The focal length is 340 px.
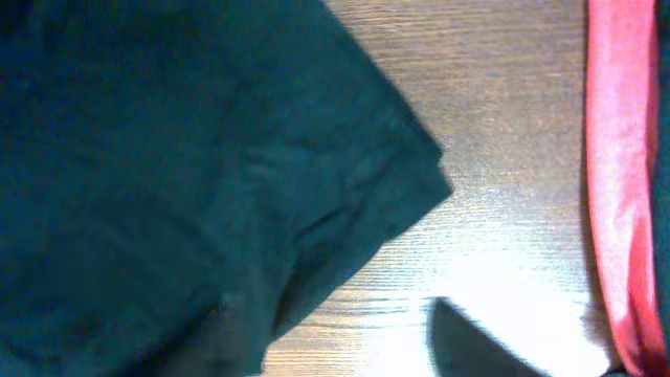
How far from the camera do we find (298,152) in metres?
0.238

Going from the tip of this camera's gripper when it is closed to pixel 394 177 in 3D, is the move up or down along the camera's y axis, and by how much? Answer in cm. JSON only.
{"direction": "up", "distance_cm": 4.2}

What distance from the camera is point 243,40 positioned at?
0.235 metres

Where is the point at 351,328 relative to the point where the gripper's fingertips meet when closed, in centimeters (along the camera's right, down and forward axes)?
(1.4, 6.6, 14.9)

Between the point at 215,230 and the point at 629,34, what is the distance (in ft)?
0.999

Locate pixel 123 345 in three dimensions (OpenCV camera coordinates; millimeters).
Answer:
(-156, 118, 251)

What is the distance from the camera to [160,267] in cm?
24.7

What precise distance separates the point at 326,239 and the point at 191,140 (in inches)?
4.67

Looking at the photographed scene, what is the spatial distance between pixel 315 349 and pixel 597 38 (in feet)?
0.934

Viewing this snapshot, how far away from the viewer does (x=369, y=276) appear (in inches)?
9.47

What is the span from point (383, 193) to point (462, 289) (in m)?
0.088

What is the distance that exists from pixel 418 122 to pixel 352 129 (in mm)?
45

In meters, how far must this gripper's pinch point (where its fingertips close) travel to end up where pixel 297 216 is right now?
0.148

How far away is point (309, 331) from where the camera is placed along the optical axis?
0.245 meters

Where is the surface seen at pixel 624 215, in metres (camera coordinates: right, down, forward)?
(0.191, 0.018, 0.220)

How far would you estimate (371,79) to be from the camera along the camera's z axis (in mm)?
233

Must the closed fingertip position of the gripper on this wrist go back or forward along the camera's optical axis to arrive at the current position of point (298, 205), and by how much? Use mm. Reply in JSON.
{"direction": "forward", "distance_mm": 145}

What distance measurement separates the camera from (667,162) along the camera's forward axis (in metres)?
0.214

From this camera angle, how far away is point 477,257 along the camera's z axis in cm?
23.6

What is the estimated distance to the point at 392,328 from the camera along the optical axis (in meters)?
0.242

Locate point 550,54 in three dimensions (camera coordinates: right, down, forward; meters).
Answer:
(0.146, -0.089, 0.226)

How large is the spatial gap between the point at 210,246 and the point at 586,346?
27.5 cm
